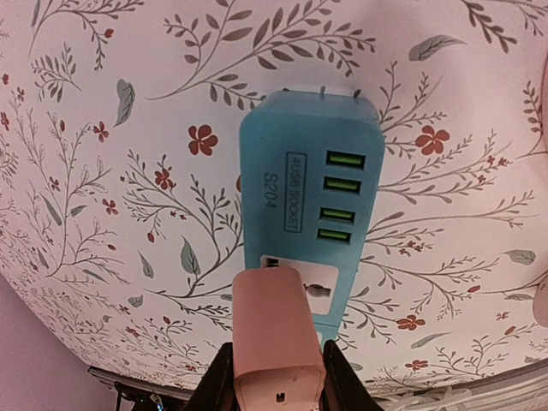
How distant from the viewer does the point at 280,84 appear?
11.3 cm

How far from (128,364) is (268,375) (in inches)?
15.94

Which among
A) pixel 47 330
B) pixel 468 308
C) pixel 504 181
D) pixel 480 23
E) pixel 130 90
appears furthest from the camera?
pixel 47 330

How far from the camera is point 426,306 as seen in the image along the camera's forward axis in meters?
0.158

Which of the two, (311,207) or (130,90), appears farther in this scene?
(130,90)

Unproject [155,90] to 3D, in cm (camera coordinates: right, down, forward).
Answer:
(-5.8, -5.5, 12.6)

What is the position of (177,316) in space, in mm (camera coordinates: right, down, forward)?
(-83, 95, 227)

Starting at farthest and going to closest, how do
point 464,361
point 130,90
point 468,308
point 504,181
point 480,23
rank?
point 464,361 > point 468,308 > point 130,90 > point 504,181 > point 480,23

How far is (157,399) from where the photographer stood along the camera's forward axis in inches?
15.18

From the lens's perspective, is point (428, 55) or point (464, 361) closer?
point (428, 55)

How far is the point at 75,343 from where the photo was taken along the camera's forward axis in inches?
15.92

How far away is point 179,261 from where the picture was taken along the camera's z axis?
18.7 centimetres

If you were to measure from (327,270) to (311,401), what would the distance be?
5.4cm

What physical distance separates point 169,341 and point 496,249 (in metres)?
0.287

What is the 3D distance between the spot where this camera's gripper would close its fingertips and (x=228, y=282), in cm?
9.7

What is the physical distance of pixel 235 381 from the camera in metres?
0.074

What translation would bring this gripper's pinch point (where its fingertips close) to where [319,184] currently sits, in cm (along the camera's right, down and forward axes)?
(1.4, -5.9, 0.7)

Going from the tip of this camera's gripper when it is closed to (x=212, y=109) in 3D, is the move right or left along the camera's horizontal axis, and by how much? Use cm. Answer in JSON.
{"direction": "left", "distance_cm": 3.0}

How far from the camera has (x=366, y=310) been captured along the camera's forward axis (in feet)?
0.558

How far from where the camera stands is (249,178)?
10.6cm

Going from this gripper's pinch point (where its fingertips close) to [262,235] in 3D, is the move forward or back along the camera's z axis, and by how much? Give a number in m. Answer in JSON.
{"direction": "forward", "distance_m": 0.025}

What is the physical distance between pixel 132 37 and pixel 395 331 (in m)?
0.234

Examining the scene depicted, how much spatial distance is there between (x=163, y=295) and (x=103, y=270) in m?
0.064

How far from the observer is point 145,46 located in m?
0.115

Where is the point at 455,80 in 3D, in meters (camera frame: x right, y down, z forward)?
(0.072, -0.049, 0.094)

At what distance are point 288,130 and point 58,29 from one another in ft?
0.505
